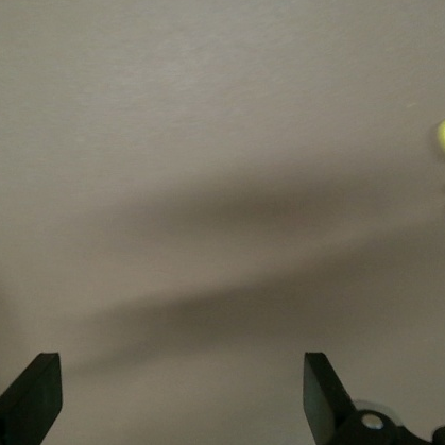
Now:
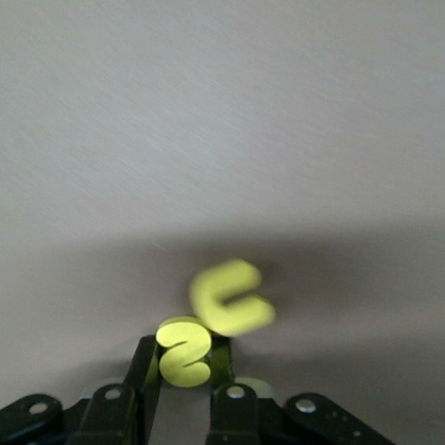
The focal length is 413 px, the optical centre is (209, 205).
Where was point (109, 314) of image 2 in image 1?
[373, 155]
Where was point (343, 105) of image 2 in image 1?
out of view
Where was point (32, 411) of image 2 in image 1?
on the gripper
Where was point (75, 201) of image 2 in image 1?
[342, 75]
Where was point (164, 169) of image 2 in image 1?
[406, 41]
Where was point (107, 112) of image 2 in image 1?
[360, 3]
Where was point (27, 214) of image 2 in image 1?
[306, 90]
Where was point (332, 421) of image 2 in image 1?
on the gripper
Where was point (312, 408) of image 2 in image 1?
on the gripper
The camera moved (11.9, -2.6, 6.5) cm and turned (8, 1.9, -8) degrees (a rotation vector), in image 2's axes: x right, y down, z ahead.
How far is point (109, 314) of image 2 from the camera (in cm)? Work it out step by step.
Same point in image 1: (373, 155)
Lens distortion: small
Corrected for the turn = (373, 155) rotated by (-8, -1.9, 8) degrees = (358, 235)
Shift in x = 358 - 109 = 249 px
Pixels from centre = 358 - 209 = 149 px
Depth = (focal length · move right - pixels from centre · move ahead) / shift = (413 · 11.9 - 149 · 6.5) / 249 = (4914.7 - 968.5) / 249 = 3946.2 / 249 = 15.8 cm
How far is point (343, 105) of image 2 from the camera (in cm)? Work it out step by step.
Same point in image 1: out of view, so can't triangulate
Estimated depth ≈ 15.2 cm
